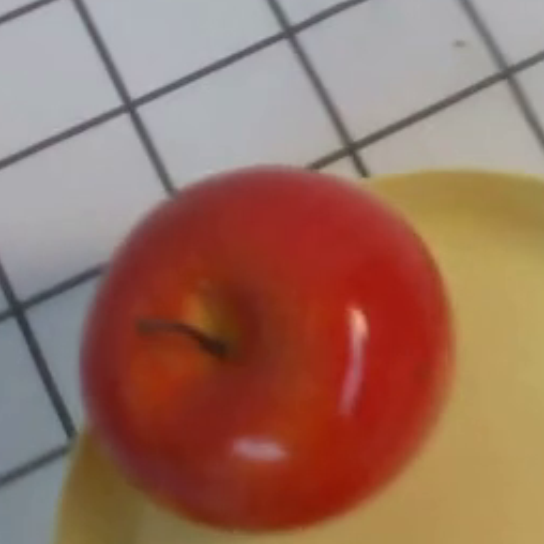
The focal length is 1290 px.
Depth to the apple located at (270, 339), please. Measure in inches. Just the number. 10.5
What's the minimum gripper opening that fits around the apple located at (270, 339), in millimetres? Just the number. 78
